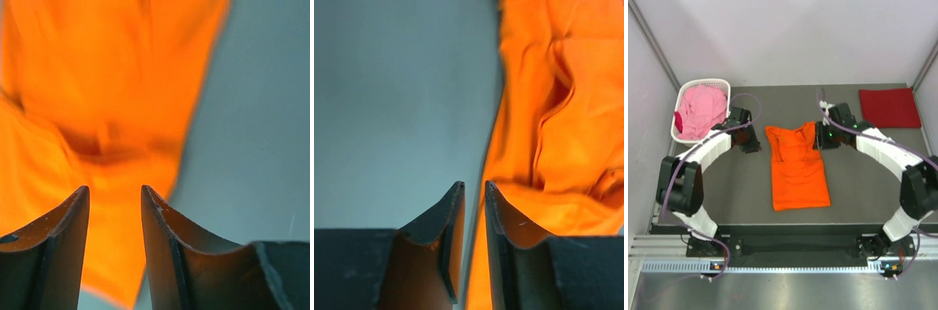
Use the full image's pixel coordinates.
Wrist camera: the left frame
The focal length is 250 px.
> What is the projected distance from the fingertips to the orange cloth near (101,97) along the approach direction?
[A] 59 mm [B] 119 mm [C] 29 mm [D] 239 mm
[B] 119 mm
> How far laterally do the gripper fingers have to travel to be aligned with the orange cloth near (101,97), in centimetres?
1.4 cm to the left
